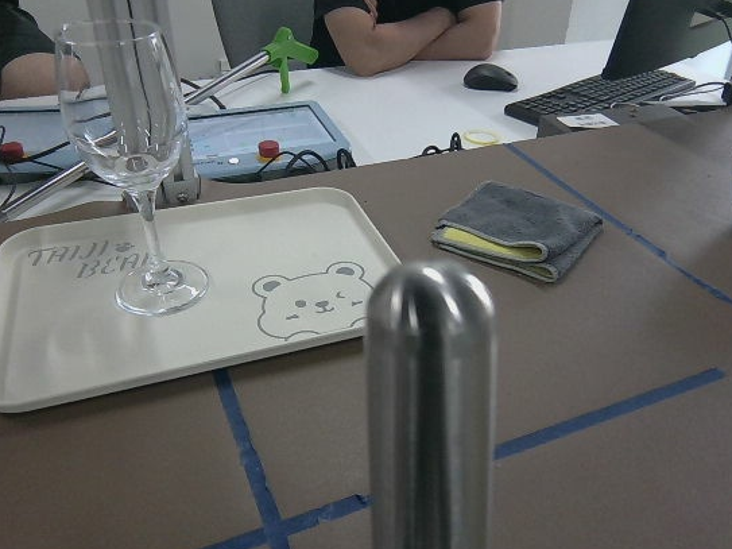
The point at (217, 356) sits 17.0 inches from the camera.
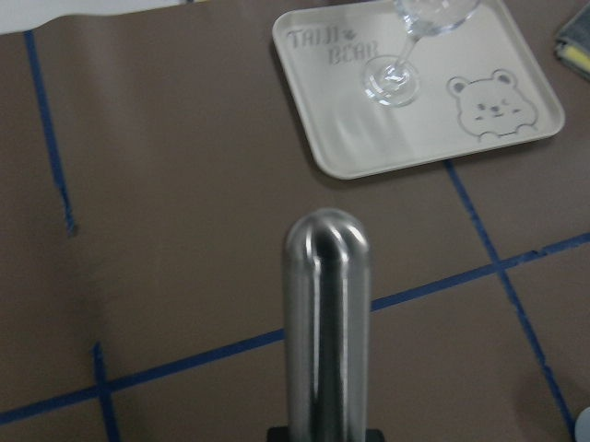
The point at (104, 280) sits 15.5 inches from the camera.
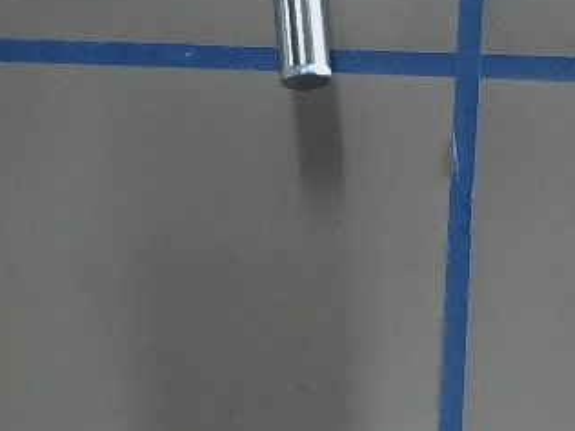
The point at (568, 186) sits 13.2 inches from the camera.
